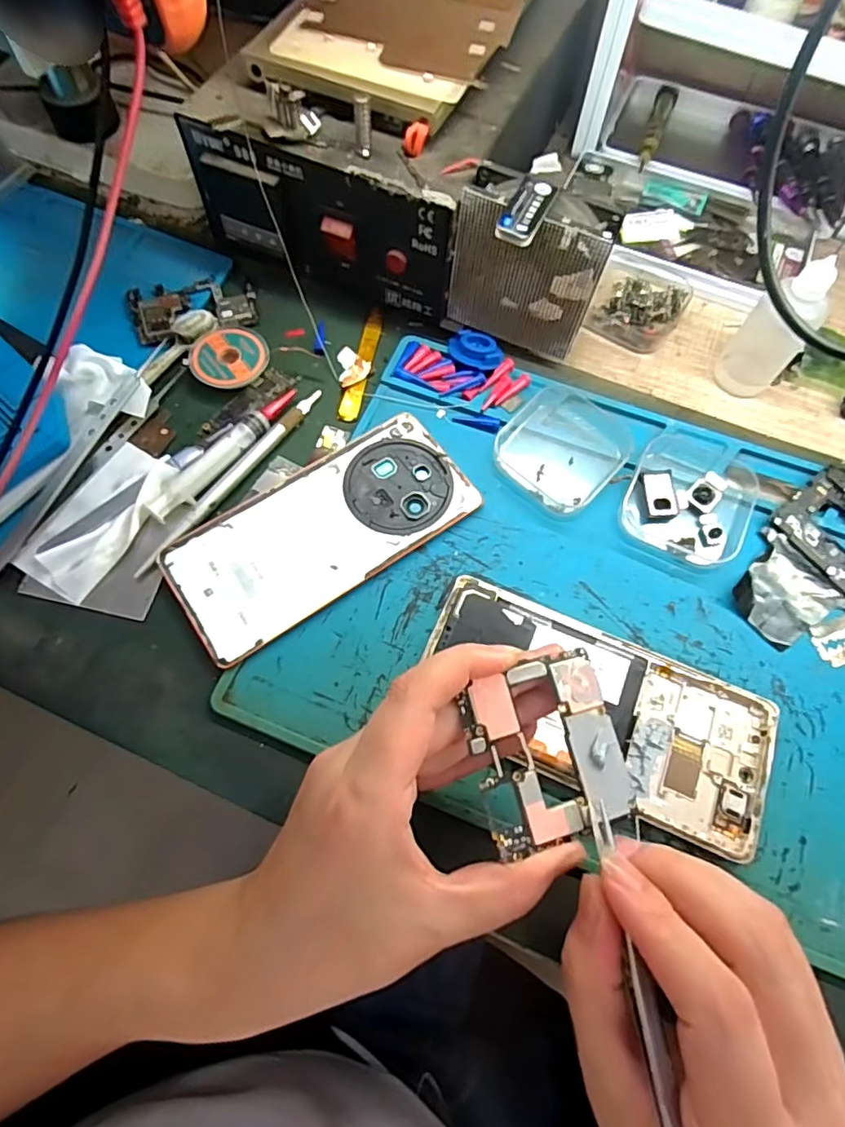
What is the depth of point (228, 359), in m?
0.327
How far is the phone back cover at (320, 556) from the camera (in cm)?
29.6
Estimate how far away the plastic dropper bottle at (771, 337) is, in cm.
31.9
